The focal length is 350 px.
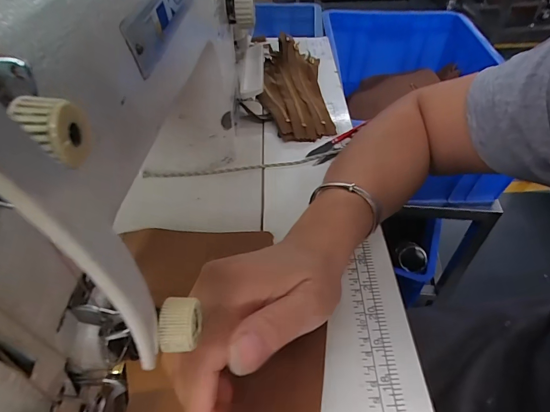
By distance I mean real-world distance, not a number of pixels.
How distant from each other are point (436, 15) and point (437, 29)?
31mm

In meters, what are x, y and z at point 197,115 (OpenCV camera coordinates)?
(-0.072, -0.085, 0.337)

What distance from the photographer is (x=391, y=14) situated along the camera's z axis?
2.792ft

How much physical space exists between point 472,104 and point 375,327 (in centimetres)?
20.5

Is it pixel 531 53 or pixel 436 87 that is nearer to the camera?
pixel 531 53

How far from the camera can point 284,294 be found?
7.35 inches

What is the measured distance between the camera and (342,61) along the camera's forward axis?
0.922m

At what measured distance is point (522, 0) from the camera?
1.895m

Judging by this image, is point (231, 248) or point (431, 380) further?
point (431, 380)

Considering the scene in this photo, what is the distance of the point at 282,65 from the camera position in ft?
1.614

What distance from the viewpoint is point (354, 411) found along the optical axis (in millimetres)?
223

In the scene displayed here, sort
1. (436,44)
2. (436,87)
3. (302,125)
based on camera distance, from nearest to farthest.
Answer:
(436,87), (302,125), (436,44)

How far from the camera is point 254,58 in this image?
43.3 cm

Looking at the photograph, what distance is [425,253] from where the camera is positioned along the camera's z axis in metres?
0.767

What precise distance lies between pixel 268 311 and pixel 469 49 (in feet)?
3.041

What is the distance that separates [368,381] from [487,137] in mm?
215

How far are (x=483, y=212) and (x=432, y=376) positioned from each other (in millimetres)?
431

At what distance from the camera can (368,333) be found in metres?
0.257

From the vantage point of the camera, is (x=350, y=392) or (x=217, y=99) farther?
(x=217, y=99)

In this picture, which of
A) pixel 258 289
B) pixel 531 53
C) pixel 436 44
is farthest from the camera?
pixel 436 44

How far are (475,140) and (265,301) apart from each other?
0.233m

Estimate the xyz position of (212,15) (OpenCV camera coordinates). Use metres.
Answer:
(-0.051, -0.156, 0.293)

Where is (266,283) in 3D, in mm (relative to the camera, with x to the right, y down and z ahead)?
(-4, 41, 188)
